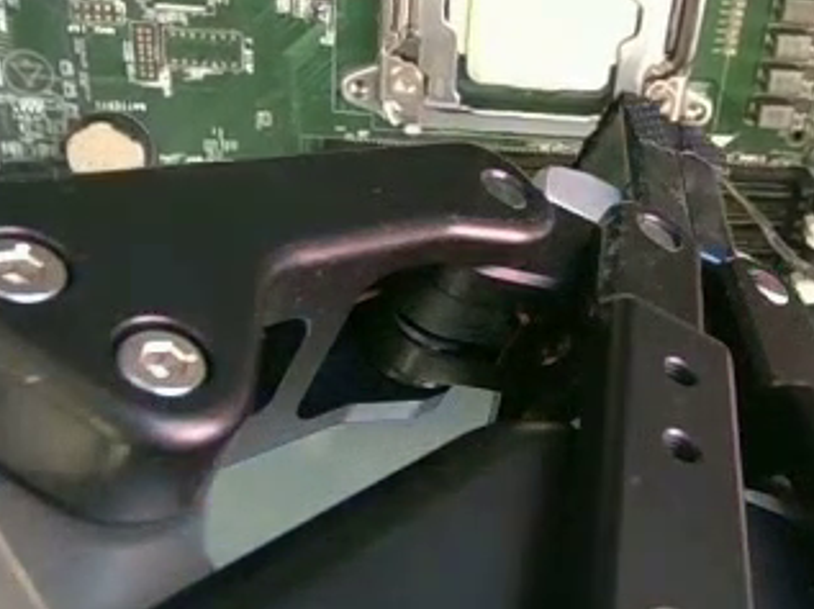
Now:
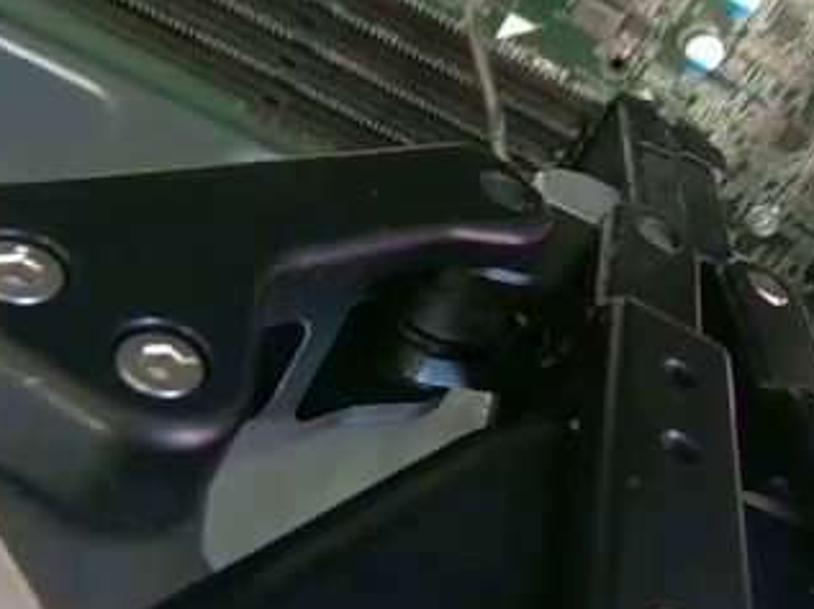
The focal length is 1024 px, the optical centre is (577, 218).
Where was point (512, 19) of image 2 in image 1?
[715, 138]
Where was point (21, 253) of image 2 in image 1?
on the gripper
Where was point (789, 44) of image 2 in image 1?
out of view
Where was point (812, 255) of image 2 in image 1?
out of view
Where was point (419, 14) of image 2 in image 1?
hidden
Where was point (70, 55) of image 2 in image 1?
hidden
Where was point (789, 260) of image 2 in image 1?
out of view
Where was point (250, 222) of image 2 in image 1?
on the gripper
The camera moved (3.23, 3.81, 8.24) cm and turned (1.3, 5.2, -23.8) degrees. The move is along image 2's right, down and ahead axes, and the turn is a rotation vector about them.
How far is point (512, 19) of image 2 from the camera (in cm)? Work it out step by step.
Same point in image 1: (715, 138)
Lens distortion: small
Corrected for the turn = (715, 138) rotated by (-1.3, -5.2, 23.8) degrees = (639, 204)
Disparity in y = 204 - 19 = 185 px
Pixels from centre = 204 - 218 = -14 px
Depth = (focal length * move down - pixels from centre * move ahead) / disparity = (1024 * 3.81 - (-14) * 8.24) / 185 = (3901.44 - (-115.36)) / 185 = 4016.8 / 185 = 21.7 cm
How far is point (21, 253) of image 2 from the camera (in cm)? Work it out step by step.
Same point in image 1: it moves with the camera, so can't triangulate
Estimated depth ~ 7.2 cm
